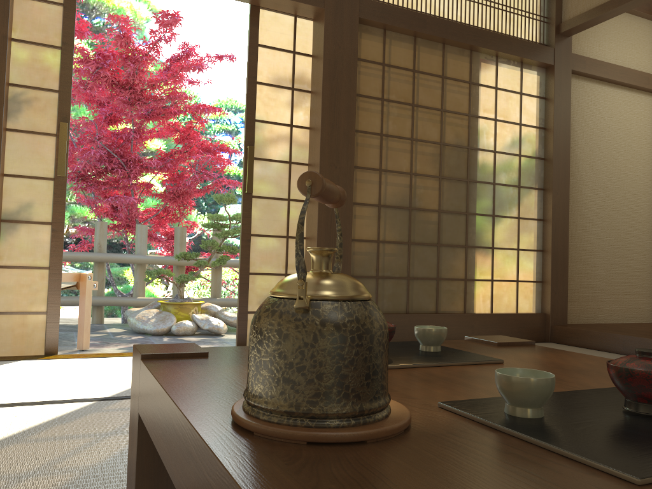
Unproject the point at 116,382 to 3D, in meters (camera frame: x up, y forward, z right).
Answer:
(-0.60, 2.44, -0.90)

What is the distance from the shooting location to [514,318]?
4.37 metres

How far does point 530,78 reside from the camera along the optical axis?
4.57m

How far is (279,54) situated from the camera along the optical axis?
12.4 ft

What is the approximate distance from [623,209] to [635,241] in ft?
1.04

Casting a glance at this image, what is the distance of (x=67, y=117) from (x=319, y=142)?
1503 millimetres

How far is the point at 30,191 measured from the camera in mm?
3128

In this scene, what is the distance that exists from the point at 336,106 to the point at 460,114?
3.58 feet

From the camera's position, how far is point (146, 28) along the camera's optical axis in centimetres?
944

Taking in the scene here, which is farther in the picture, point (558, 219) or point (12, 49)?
point (558, 219)

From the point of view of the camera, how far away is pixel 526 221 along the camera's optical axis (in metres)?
4.51

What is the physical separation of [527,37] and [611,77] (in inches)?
35.4

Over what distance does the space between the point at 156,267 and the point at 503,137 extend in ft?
21.8

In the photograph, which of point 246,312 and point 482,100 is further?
point 482,100

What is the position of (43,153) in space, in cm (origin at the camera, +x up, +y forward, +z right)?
(51, 316, -158)

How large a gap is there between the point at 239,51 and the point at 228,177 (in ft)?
7.42

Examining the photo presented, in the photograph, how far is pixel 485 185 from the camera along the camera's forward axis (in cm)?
434

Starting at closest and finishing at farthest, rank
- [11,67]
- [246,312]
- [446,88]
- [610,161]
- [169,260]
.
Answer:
[11,67], [246,312], [446,88], [610,161], [169,260]

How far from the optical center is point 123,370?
2.72 metres

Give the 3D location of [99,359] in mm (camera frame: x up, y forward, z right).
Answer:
(-608, 2988, -1201)

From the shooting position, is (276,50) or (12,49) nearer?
(12,49)

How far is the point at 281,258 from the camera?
147 inches

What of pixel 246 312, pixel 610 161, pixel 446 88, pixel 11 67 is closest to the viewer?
pixel 11 67
